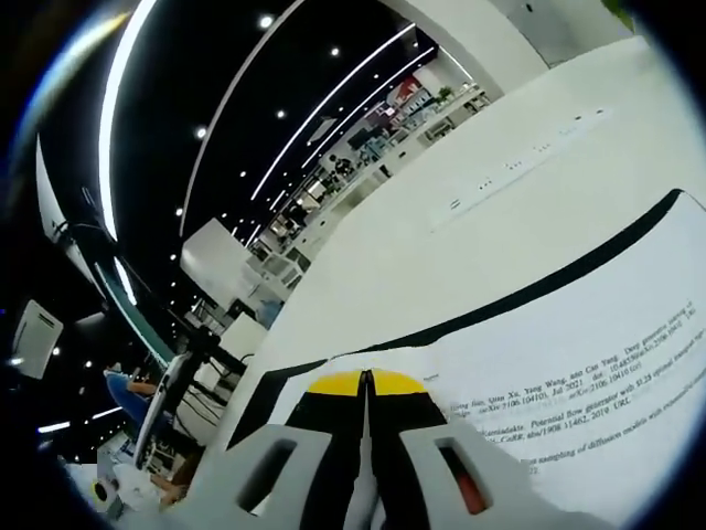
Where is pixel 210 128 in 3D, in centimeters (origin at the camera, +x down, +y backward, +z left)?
(-175.3, -202.4, 187.8)

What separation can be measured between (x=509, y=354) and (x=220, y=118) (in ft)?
10.959

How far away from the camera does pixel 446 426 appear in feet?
0.197

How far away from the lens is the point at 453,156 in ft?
1.342

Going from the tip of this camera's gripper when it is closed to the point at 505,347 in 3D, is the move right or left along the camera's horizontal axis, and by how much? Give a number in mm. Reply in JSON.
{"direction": "right", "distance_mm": 61}

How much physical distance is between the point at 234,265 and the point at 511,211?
178.00 inches

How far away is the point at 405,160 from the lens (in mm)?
1908

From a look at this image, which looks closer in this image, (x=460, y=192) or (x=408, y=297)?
(x=408, y=297)

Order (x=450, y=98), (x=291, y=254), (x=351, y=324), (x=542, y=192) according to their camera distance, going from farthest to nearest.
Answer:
(x=450, y=98), (x=291, y=254), (x=351, y=324), (x=542, y=192)

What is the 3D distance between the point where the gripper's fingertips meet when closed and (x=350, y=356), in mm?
70

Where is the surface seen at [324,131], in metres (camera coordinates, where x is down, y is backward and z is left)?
(-3.548, -5.171, 0.955)

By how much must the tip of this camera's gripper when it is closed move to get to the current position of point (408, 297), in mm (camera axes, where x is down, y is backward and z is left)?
(-39, -72, -36)

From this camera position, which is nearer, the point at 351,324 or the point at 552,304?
the point at 552,304

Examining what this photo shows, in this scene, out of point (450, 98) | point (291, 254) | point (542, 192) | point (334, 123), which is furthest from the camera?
point (334, 123)

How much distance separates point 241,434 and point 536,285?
36.3cm

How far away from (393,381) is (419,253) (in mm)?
164

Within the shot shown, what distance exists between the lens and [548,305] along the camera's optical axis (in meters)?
0.081

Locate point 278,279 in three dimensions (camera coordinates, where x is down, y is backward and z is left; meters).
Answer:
(0.133, -3.170, 1.189)

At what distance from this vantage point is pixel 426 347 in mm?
131

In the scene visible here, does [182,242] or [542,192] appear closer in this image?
[542,192]

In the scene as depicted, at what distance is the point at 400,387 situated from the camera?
9.0 centimetres

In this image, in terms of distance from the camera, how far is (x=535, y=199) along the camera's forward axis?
14.4 centimetres

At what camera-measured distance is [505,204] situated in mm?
174

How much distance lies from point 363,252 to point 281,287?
3070 mm

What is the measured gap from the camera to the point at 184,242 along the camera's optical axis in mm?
3705

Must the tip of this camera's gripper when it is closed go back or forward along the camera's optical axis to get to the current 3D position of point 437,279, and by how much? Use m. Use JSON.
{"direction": "forward", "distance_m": 0.057}

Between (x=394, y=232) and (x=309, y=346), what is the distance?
205mm
